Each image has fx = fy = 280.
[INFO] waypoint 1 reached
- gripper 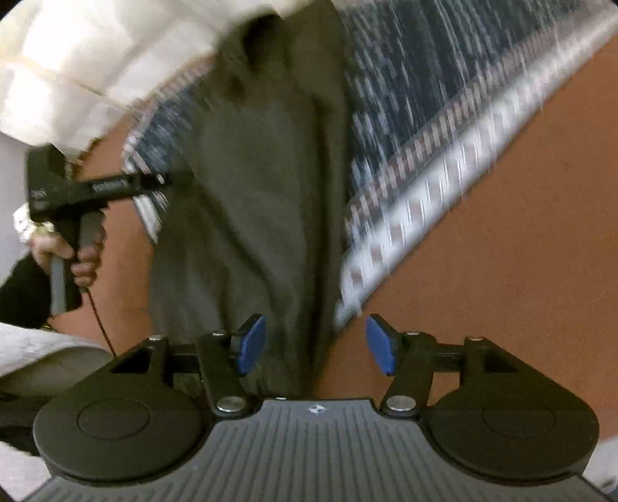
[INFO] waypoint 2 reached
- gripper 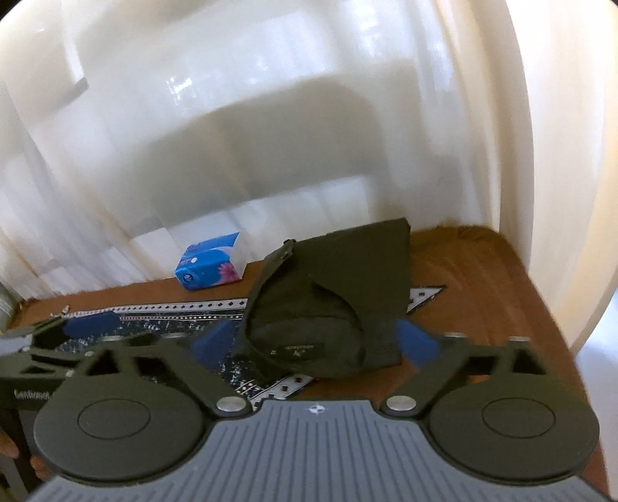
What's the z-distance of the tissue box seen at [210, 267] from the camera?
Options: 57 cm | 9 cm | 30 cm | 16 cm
57 cm
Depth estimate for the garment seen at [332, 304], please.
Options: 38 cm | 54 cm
38 cm
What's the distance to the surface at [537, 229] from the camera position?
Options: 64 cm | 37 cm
37 cm
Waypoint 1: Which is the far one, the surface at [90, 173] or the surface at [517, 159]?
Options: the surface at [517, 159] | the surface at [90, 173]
the surface at [90, 173]
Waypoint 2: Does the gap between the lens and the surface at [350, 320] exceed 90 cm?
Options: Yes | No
No
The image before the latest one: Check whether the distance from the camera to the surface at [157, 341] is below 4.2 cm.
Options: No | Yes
No
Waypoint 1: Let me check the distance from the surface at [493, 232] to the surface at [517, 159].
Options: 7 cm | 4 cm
7 cm
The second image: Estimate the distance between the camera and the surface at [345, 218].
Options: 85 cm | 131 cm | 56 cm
56 cm
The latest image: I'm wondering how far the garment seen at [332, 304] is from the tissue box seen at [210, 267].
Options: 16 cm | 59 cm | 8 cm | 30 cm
30 cm
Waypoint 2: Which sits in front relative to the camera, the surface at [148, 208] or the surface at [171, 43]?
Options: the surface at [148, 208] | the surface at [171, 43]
the surface at [171, 43]
